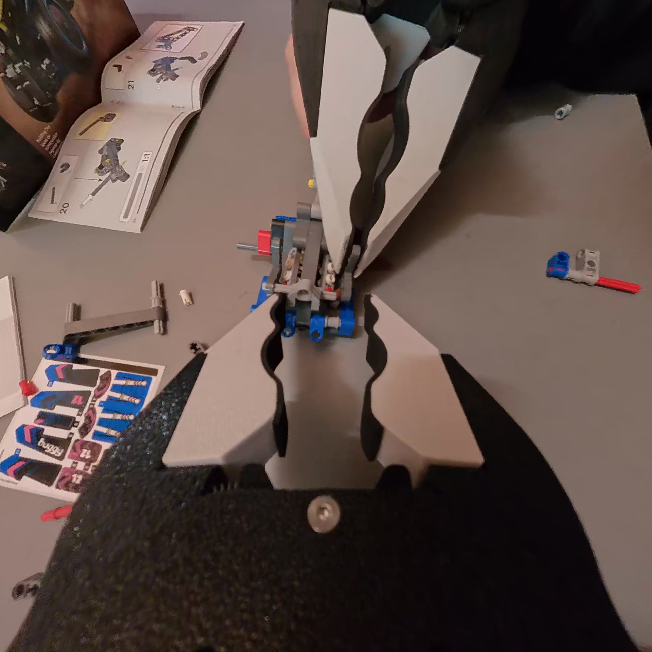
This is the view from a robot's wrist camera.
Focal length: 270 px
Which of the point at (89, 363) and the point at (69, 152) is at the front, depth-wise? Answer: the point at (89, 363)
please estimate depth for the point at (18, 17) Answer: ~8 inches
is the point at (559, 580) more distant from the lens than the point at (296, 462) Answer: nope
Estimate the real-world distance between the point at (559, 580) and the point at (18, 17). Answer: ~16 inches
